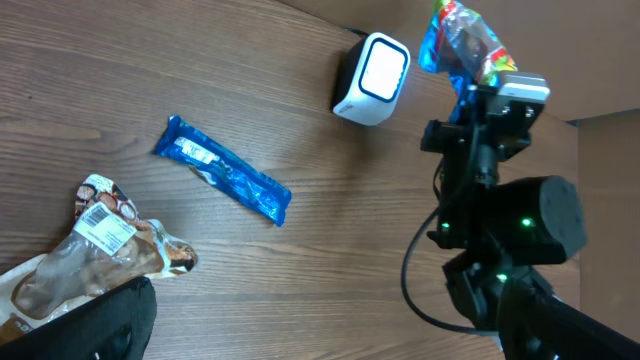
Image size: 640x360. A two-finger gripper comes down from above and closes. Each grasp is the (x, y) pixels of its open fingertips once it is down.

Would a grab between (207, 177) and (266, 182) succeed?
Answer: No

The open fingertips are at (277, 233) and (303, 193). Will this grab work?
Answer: No

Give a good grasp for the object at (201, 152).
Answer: [[213, 195], [241, 151]]

